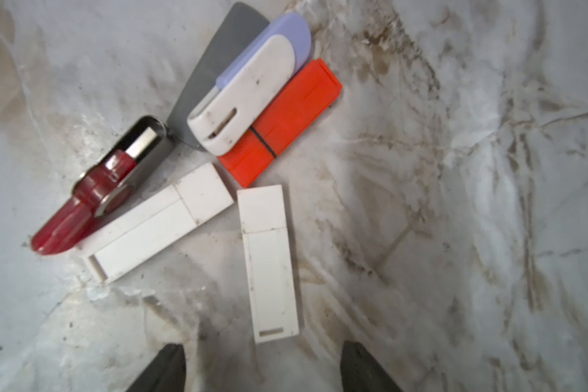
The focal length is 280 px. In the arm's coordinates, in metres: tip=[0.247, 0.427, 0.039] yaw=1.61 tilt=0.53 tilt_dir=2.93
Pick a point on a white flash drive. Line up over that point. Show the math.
White flash drive: pixel (270, 262)
Going straight down, the gripper lands at: (262, 342)
Gap right in the picture ~ 0.003 m
Gap up in the picture ~ 0.029 m
Picture right, in the arm's axes = (cos(yaw), sin(yaw)) = (cos(1.61), sin(1.61)) = (-0.039, 0.999)
Picture up, in the arm's axes = (-sin(yaw), cos(yaw)) = (-0.999, -0.039)
Move = gap right * picture right + gap up * picture up = 0.003 * (-0.039, 0.999) + 0.029 * (-0.999, -0.039) = (-0.029, 0.002) m
Goal = tip + move = (0.247, 0.427) + (-0.029, 0.002) = (0.218, 0.429) m
Length of the move = sqrt((-0.029)**2 + 0.002**2) = 0.029 m
Lined up before moving (within 0.02 m)? 0.029 >= 0.02, so no
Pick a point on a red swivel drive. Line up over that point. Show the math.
Red swivel drive: pixel (98, 198)
Going straight down, the gripper lands at: (262, 342)
Gap right in the picture ~ -0.055 m
Gap up in the picture ~ 0.050 m
Picture right, in the arm's axes = (cos(yaw), sin(yaw)) = (cos(1.61), sin(1.61)) = (-0.039, 0.999)
Picture up, in the arm's axes = (-sin(yaw), cos(yaw)) = (-0.999, -0.039)
Move = gap right * picture right + gap up * picture up = -0.055 * (-0.039, 0.999) + 0.050 * (-0.999, -0.039) = (-0.048, -0.057) m
Goal = tip + move = (0.247, 0.427) + (-0.048, -0.057) = (0.199, 0.370) m
Length of the move = sqrt((-0.048)**2 + (-0.057)**2) = 0.075 m
Lined up before moving (within 0.02 m)? 0.075 >= 0.02, so no
